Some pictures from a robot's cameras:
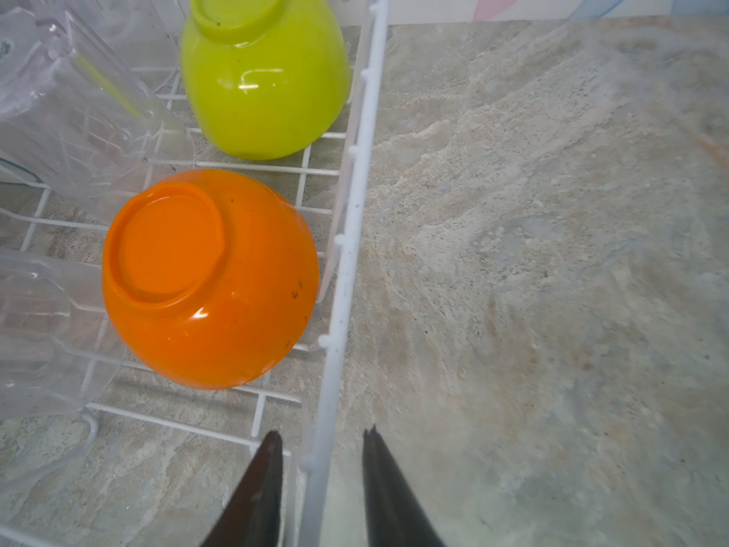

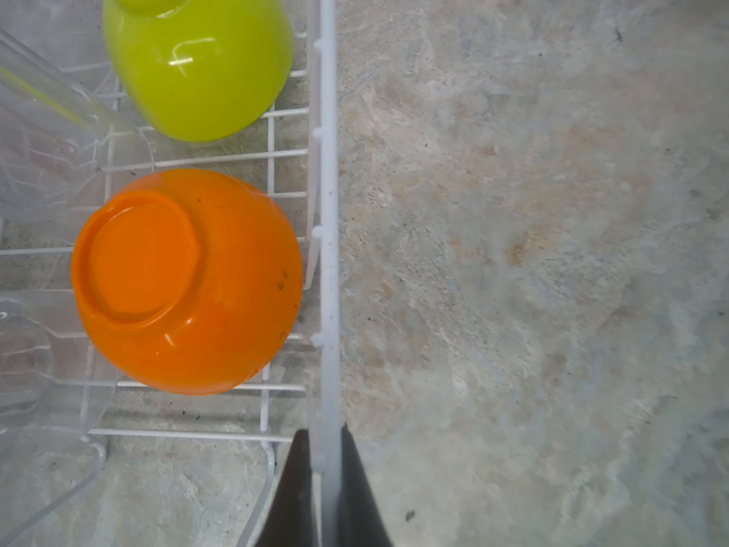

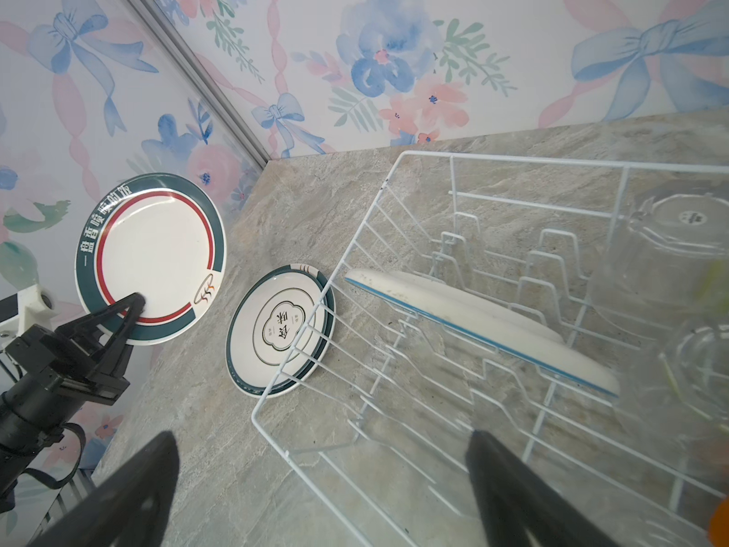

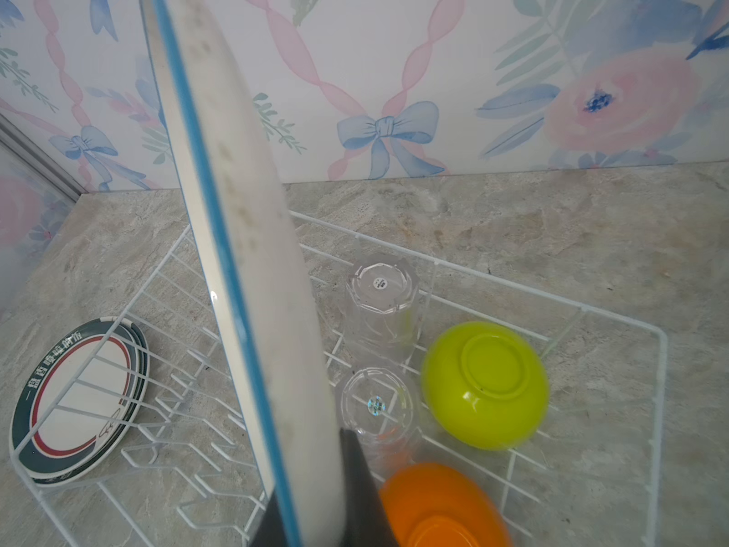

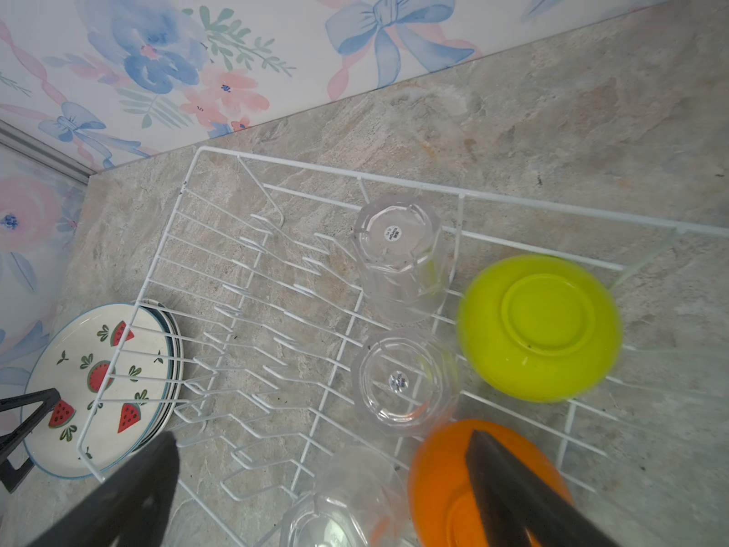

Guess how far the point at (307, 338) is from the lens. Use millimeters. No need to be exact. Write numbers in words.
three hundred fifty-eight millimetres
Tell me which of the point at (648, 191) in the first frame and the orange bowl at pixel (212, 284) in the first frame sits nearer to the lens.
the orange bowl at pixel (212, 284) in the first frame
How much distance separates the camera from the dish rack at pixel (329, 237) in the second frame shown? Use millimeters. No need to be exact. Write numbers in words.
seventy-six millimetres
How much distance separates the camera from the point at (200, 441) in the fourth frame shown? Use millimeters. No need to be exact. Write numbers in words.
three hundred thirty-nine millimetres
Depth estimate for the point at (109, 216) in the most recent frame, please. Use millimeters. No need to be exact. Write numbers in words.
five hundred thirty-one millimetres
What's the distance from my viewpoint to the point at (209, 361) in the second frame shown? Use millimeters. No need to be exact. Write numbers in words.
one hundred twenty-five millimetres
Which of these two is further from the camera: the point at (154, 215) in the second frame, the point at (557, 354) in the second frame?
the point at (557, 354) in the second frame
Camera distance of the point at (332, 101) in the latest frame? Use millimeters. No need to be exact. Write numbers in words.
four hundred forty-nine millimetres
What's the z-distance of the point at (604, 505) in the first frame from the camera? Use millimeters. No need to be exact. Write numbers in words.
one hundred sixty-eight millimetres
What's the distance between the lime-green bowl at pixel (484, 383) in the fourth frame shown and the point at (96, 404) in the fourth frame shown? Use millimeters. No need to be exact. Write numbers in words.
four hundred sixty-one millimetres
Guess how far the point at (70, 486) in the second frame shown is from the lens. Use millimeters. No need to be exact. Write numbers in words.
one hundred seventy-three millimetres
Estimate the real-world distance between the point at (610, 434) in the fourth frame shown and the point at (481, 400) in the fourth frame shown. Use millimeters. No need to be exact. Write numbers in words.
one hundred forty-eight millimetres
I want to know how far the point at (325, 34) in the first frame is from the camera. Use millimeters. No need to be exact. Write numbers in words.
one hundred seventy-four millimetres
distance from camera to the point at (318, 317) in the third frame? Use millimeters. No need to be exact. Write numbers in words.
four hundred thirty-seven millimetres
